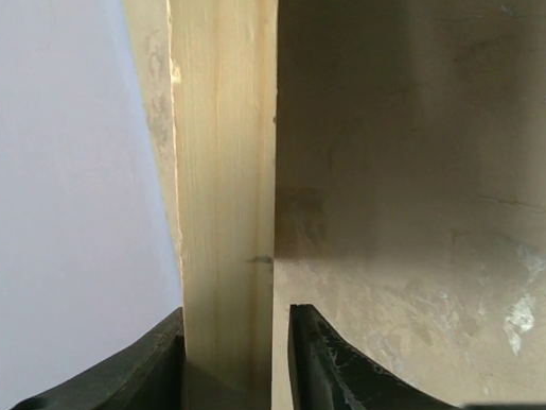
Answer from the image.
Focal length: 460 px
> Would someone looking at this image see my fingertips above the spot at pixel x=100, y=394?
Yes.
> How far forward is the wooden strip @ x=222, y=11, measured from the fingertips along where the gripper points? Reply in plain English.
The remaining forward travel before the fingers are even with the wooden strip @ x=222, y=11 is 1.3 centimeters.
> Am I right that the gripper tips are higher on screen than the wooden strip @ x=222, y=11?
No.
